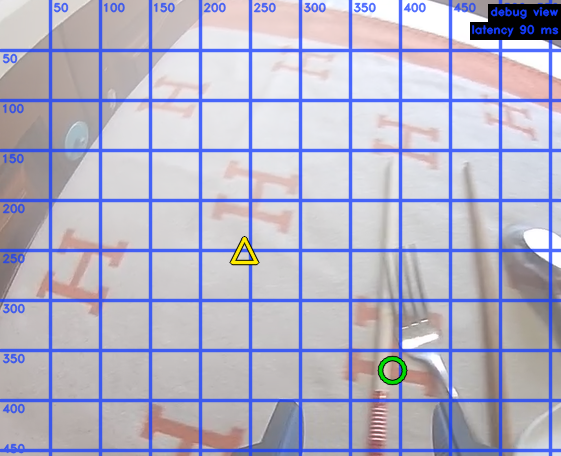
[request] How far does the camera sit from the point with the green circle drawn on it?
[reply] 18.6cm from the camera.
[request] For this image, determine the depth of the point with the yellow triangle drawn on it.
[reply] 22.5cm.
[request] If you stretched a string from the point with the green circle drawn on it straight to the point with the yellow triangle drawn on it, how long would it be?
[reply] roughly 9.8cm
